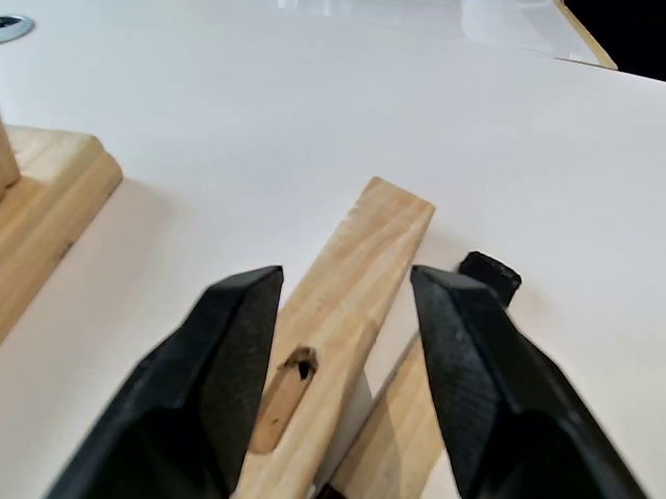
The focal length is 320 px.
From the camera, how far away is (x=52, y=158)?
15.5 cm

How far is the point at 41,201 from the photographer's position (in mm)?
143

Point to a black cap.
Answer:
[489,277]

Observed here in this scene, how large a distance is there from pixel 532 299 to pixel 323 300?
4.11 inches

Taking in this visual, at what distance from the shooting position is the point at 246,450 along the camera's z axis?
0.239 feet

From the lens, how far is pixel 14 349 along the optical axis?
126 mm

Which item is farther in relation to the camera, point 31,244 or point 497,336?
point 31,244

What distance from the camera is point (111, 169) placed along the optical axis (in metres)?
0.171

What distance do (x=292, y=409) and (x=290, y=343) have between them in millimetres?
23

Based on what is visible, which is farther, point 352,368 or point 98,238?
point 98,238

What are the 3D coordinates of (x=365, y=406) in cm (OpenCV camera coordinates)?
(1.0, 5.6, 12.3)

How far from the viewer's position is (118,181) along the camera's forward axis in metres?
0.175

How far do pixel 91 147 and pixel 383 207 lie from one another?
6.02 inches

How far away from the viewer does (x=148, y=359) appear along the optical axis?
0.059 m

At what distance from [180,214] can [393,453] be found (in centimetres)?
14.9

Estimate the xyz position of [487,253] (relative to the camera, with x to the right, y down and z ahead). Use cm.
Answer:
(7.9, -0.6, 16.9)

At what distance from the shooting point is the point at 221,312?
0.215ft

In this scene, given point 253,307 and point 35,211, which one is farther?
point 35,211
